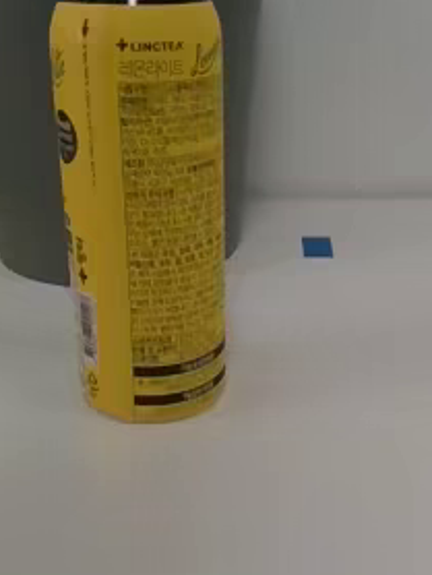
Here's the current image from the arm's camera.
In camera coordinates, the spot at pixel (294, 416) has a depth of 34.2 cm.
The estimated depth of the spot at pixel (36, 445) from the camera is 32.5 cm.
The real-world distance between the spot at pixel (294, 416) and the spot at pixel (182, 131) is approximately 13.0 cm.
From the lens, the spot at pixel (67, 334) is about 41.5 cm away.
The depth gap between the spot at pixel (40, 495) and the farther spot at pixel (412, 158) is 31.4 cm.
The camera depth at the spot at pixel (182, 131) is 28.7 cm.
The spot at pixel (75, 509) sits 28.7 cm from the camera.
